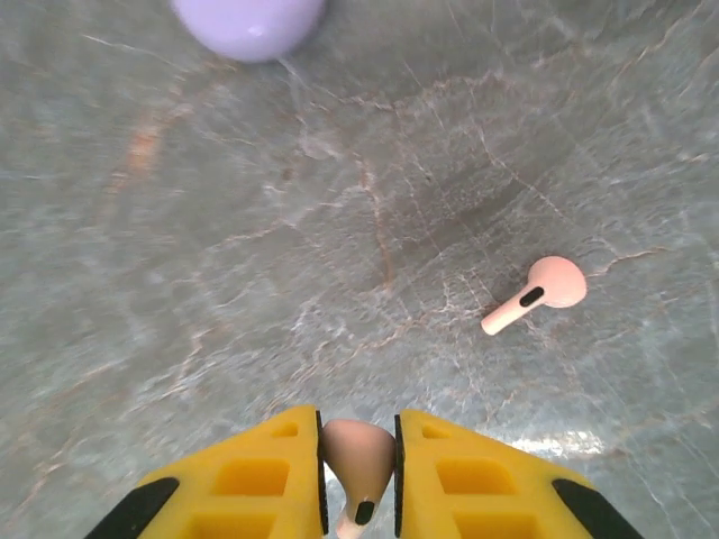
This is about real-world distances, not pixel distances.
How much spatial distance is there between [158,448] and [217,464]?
133 millimetres

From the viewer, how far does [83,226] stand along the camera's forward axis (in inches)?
6.68

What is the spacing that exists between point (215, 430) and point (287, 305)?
0.200 ft

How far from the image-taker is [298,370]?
0.16 metres

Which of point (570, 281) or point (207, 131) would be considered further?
point (207, 131)

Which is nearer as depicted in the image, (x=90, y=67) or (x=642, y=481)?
(x=642, y=481)

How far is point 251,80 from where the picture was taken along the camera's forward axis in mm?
146

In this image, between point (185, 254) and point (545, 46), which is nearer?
point (545, 46)

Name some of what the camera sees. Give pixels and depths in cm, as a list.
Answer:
- lilac rounded case (249,20): 12.4 cm
- pale pink earbud (357,450): 8.7 cm

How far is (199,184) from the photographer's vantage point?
156 millimetres

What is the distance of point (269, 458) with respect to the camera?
0.231ft

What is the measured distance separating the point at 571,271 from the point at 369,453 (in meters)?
0.08

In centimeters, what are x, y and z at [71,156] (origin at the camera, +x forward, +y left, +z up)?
(16.6, 11.2, 4.2)

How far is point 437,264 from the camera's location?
0.465 feet

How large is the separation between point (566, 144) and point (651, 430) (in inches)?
3.63

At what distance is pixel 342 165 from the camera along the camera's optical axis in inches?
5.66

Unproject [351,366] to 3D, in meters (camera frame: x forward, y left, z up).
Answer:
(0.154, 0.005, -0.035)

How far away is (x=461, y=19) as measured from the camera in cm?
12.9
